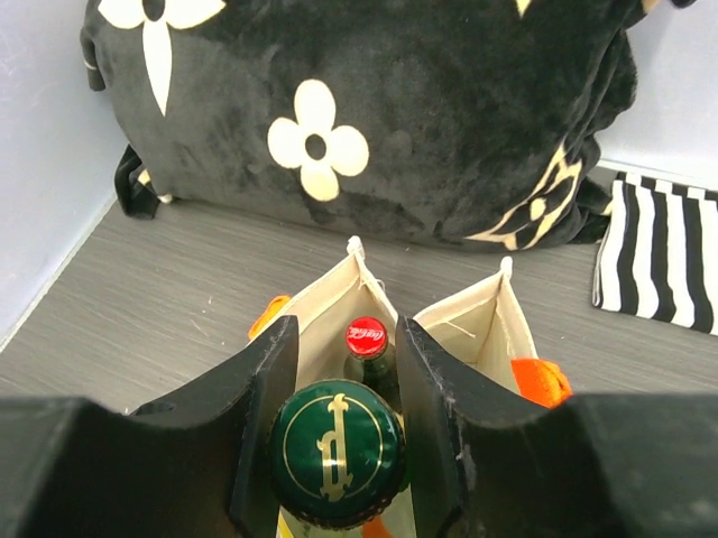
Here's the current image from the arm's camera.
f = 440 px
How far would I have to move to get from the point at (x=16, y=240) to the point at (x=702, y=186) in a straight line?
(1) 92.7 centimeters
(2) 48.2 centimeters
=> 1
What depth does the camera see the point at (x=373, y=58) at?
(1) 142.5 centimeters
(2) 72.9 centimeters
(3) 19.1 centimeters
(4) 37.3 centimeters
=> 4
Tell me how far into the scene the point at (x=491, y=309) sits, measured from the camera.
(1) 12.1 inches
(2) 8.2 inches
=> 1
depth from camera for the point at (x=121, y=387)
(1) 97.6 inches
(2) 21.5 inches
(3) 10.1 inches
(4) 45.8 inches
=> 2
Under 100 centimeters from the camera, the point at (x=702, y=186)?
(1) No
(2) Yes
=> 2
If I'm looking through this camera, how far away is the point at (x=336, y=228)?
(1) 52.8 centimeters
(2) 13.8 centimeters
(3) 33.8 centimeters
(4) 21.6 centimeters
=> 1
